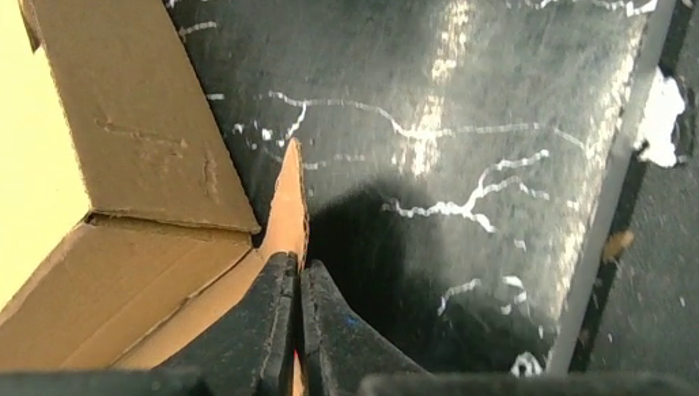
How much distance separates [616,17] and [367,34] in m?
0.068

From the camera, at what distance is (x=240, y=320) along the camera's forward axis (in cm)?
9.9

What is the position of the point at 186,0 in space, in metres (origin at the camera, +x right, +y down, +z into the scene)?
(-0.064, -0.078, 0.227)

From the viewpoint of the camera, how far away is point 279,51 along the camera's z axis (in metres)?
0.195

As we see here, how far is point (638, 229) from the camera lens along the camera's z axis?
0.468ft

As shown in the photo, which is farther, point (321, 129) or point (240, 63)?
point (240, 63)

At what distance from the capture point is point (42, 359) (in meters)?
0.185

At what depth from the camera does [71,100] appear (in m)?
0.157

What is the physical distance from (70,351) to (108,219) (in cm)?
7.0

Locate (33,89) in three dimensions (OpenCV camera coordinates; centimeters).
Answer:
(-9.1, -3.1, 16.2)

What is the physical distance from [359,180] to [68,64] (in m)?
0.091

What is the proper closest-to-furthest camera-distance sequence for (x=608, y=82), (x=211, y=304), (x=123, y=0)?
(x=608, y=82) < (x=211, y=304) < (x=123, y=0)

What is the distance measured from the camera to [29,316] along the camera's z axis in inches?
6.30

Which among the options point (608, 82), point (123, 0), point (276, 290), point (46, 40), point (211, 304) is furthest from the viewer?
point (123, 0)

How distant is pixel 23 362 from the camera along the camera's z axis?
180mm

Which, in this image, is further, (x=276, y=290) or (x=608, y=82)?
(x=608, y=82)

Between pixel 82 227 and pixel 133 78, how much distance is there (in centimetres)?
6.5

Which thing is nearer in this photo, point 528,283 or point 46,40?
point 528,283

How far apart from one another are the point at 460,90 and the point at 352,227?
4.8cm

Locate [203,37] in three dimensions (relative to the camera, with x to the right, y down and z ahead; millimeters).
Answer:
(-55, -61, 219)

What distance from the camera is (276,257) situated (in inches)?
5.65

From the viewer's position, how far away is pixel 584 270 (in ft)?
0.445

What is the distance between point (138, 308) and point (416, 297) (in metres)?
0.090
